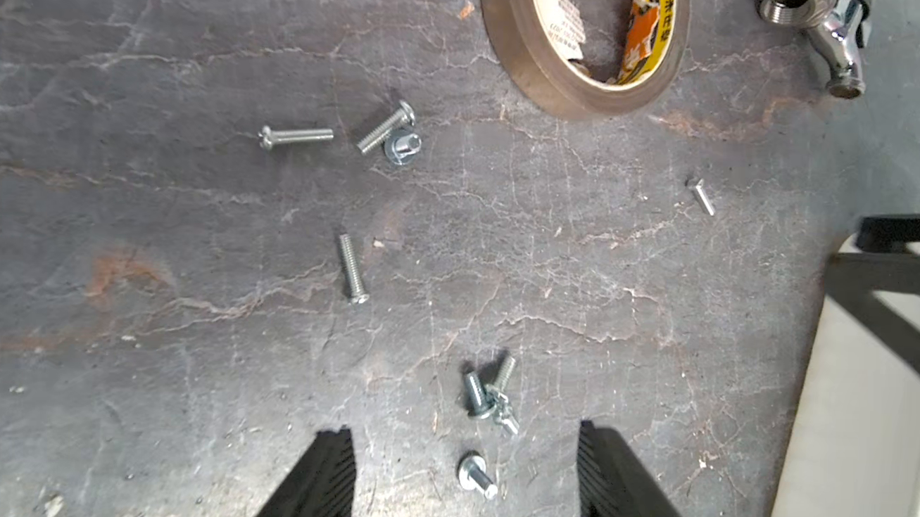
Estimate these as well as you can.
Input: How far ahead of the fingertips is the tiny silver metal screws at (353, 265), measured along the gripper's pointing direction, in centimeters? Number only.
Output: 7
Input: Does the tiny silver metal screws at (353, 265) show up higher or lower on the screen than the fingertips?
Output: higher
